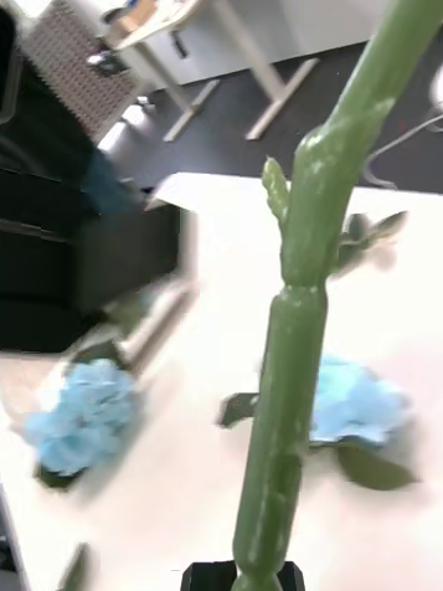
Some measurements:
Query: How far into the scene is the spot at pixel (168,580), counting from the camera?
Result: 50.6 cm
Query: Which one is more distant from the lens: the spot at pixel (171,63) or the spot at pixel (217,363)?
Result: the spot at pixel (171,63)
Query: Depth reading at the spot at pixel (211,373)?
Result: 66.7 cm
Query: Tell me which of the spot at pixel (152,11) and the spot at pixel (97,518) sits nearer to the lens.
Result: the spot at pixel (97,518)
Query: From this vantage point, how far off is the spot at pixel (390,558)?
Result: 37.9 cm
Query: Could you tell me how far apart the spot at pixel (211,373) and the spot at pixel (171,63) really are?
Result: 378.5 cm
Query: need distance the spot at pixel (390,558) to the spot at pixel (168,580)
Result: 25.3 cm
